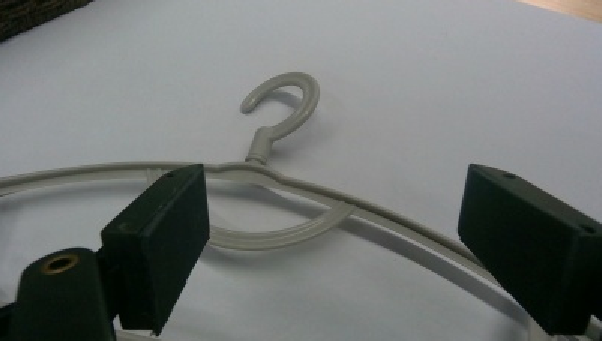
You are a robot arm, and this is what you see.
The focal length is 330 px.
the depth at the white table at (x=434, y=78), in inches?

Roughly 10.3 inches

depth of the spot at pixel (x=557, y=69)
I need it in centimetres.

Roughly 26.8 centimetres

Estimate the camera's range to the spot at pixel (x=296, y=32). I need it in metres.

Roughly 0.294 metres

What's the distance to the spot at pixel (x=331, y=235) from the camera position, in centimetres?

Roughly 18.7 centimetres

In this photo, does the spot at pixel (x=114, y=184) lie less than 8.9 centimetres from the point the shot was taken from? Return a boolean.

False

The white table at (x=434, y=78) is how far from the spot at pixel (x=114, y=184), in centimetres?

Roughly 24.7 centimetres

